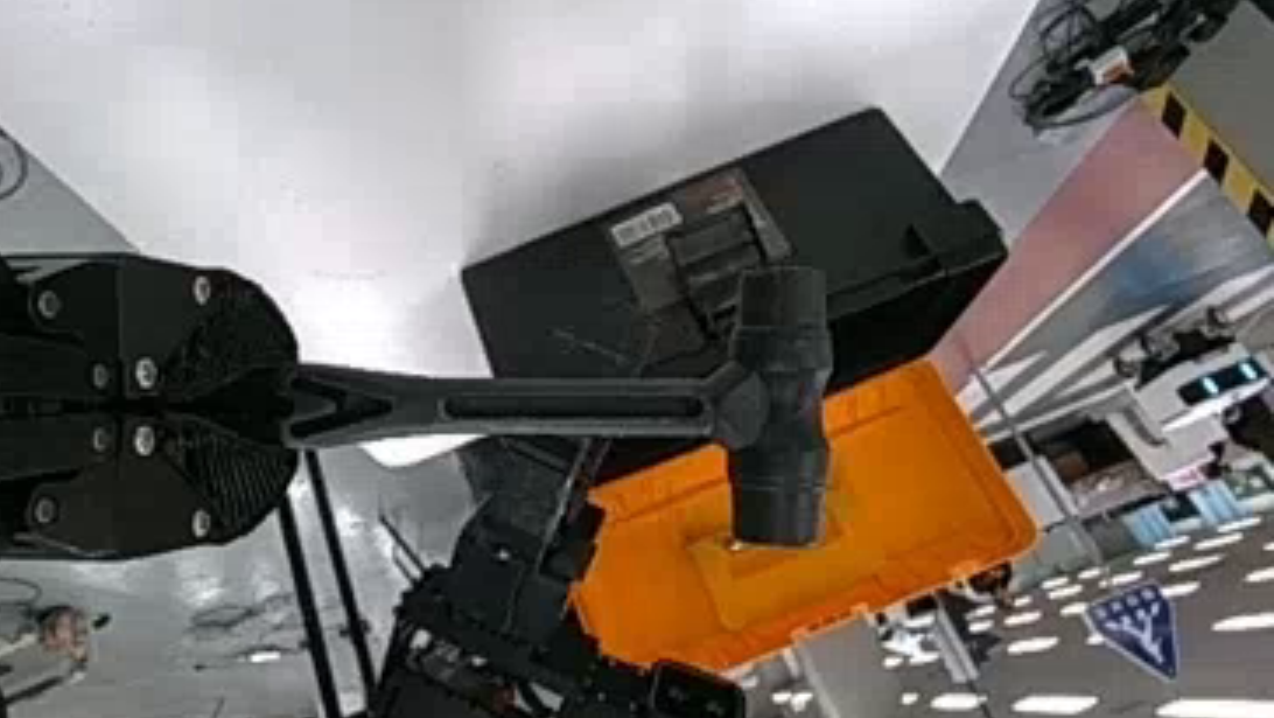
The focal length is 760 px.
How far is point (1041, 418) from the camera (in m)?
7.278
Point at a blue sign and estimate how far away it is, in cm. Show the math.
Pixel: (1132, 618)
Opposite edges: (1122, 652), (1171, 602)
Size in the image = √((1171 − 1122)² + (652 − 602)²) = 70 px
Physical size ≈ 38.6 cm
Distance from the camera = focal length × physical size / size in the image = 760 × 38.6 / 70 = 419.1 cm
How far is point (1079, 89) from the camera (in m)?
2.042
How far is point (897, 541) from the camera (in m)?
0.633
